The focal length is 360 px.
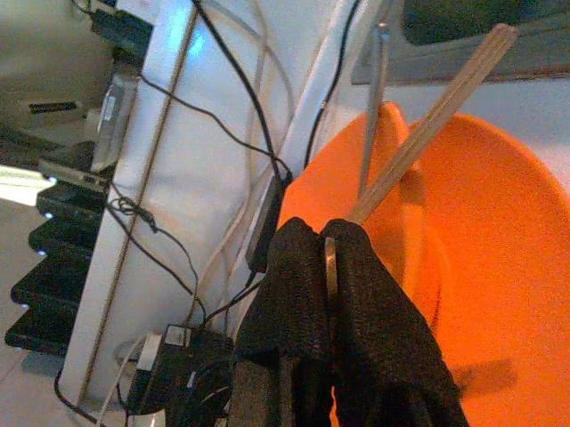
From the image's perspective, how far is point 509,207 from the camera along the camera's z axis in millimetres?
145

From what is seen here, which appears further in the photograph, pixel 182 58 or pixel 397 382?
pixel 182 58

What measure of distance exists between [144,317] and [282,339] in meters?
0.59

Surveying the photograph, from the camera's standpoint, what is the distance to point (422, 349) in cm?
6.1

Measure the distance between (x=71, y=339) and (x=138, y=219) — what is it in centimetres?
22.5

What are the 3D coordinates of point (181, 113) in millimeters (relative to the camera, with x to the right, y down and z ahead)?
(-144, -135, 480)

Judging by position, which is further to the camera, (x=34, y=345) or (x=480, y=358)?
(x=34, y=345)

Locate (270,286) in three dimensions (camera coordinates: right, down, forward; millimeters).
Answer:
(-4, 15, 73)

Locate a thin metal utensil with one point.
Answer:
(378, 99)

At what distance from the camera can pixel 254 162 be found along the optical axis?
50.8 cm

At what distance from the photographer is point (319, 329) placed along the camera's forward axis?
63 mm

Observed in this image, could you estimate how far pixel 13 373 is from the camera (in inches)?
24.38

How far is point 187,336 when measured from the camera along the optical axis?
1.748 ft

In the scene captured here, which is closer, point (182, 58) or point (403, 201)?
point (403, 201)

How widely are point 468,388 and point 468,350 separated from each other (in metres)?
0.01

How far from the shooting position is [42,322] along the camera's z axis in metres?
0.62

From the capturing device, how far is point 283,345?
0.06m

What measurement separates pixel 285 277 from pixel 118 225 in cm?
49.0
